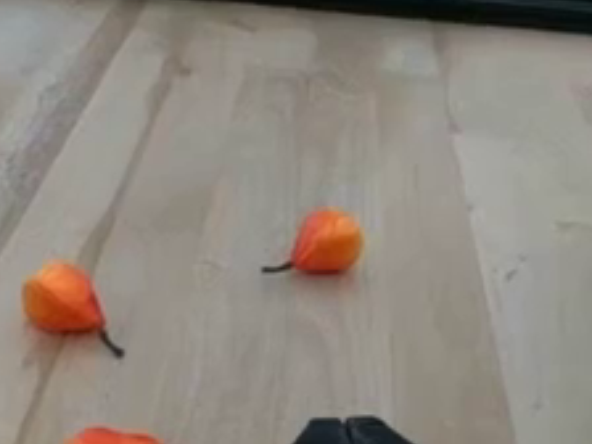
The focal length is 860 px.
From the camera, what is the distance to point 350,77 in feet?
2.058

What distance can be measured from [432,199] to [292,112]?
12.6cm

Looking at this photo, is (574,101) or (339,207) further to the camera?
(574,101)

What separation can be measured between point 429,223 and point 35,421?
239 mm

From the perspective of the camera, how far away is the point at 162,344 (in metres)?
0.365

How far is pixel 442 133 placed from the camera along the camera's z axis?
0.560m

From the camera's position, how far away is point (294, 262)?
41.4 cm

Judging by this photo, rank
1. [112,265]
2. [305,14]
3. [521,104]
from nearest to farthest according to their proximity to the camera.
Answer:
1. [112,265]
2. [521,104]
3. [305,14]

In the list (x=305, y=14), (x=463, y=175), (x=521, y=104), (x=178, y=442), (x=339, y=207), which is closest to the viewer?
(x=178, y=442)

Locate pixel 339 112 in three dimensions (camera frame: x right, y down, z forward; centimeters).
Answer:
(2.8, -7.1, 57.5)

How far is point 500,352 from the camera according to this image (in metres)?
0.380

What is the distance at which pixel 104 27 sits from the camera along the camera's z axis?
0.669 metres

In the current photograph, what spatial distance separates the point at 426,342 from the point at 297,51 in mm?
334

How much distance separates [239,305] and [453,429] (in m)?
0.113

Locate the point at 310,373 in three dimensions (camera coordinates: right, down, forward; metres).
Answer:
(0.006, 0.064, 0.357)

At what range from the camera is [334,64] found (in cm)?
64.4

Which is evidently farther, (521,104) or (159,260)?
(521,104)

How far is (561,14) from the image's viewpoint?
0.736 m

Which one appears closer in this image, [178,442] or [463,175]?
[178,442]

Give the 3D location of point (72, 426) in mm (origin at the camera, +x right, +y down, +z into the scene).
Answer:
(-86, 79, 320)

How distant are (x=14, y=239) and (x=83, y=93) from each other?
0.171 meters

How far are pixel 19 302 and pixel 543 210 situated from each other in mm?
288

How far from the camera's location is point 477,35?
0.720 m
